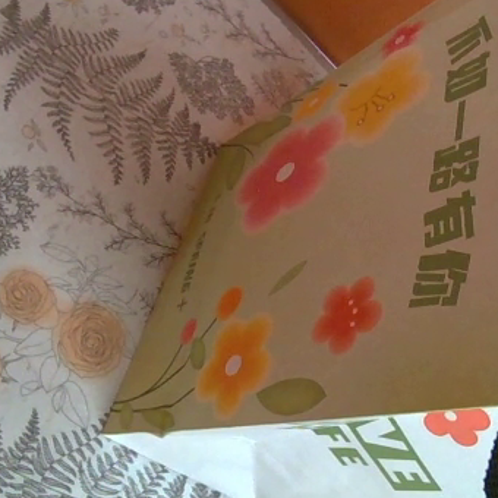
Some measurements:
the paper bag at (450, 232) side relative to gripper (left/right) - Right.
the paper bag at (450, 232) depth along approach from the gripper tips - 9.3 cm.
